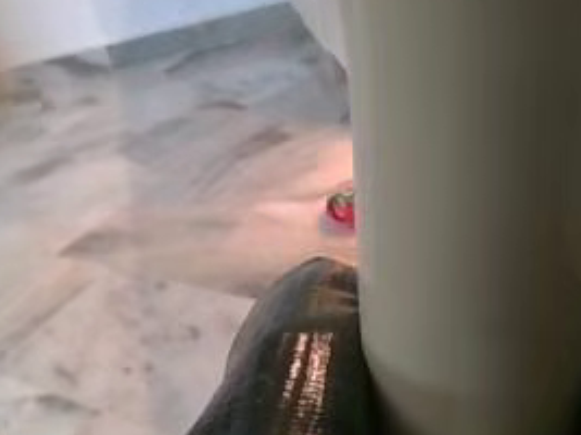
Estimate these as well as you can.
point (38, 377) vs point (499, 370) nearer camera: Point (499, 370)
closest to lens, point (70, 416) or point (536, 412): Point (536, 412)
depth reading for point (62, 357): 1.409 meters
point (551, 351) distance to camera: 0.066 meters
